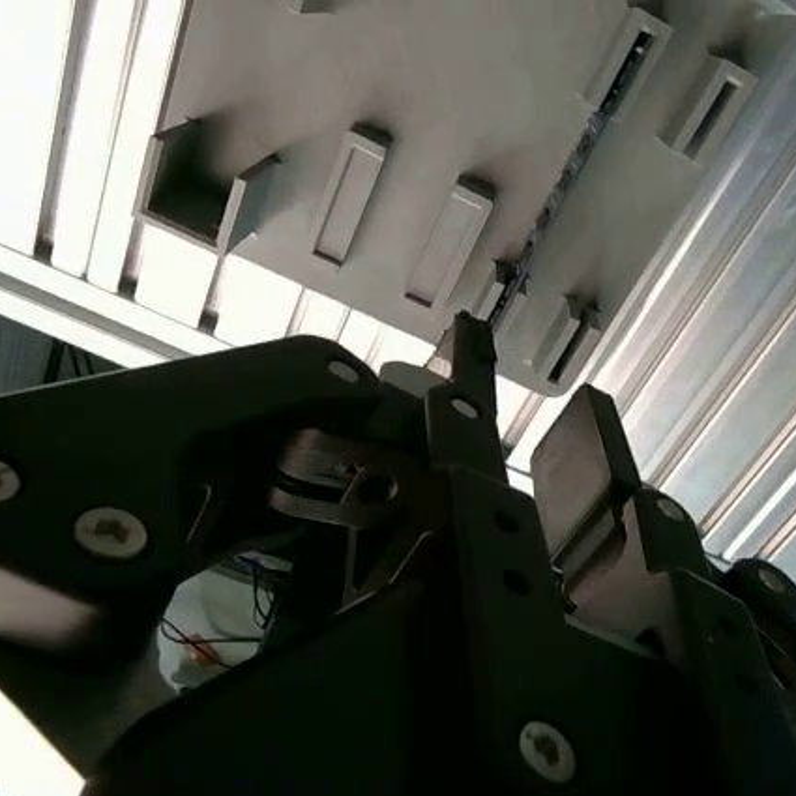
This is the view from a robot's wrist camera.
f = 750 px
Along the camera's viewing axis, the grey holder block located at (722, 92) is 26.9 cm out.
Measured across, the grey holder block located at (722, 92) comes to 1.9 cm.
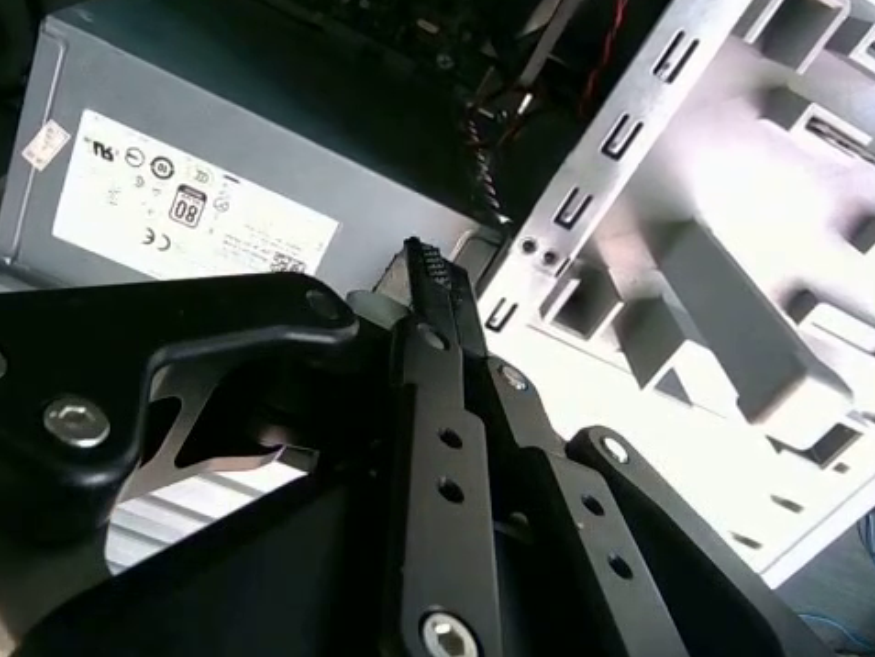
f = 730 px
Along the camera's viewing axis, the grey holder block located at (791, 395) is 25.5 cm out.
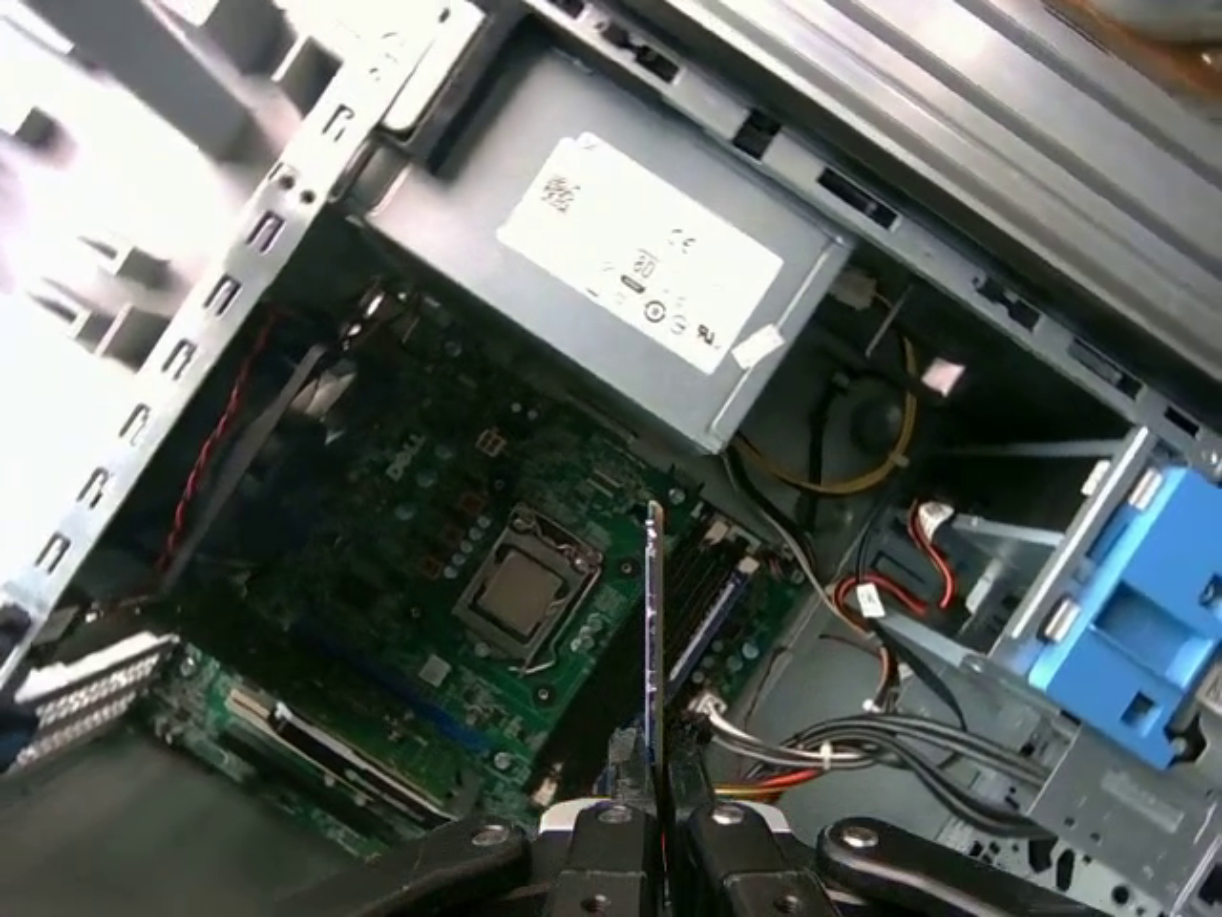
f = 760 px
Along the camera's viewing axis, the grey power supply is 23.3 cm out.
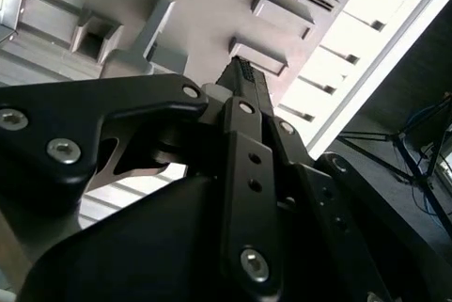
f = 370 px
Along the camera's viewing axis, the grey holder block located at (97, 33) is 35.2 cm out.
